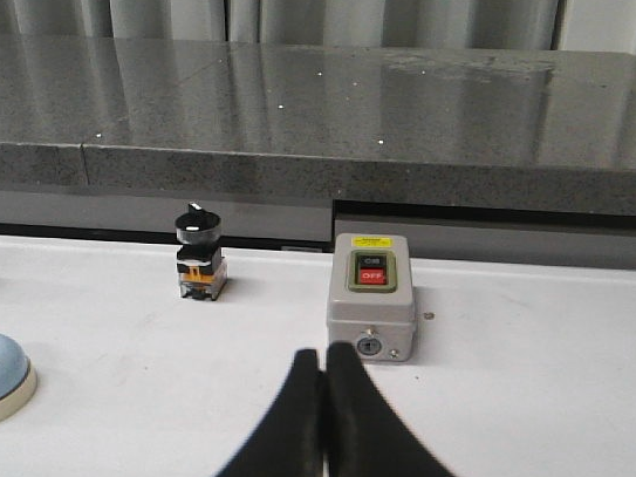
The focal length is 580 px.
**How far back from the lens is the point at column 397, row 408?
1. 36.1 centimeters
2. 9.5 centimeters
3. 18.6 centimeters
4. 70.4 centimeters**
1. 36.1 centimeters

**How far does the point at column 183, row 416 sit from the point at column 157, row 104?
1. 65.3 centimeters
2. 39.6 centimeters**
2. 39.6 centimeters

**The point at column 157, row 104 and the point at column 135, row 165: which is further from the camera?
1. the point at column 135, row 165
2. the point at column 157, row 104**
2. the point at column 157, row 104

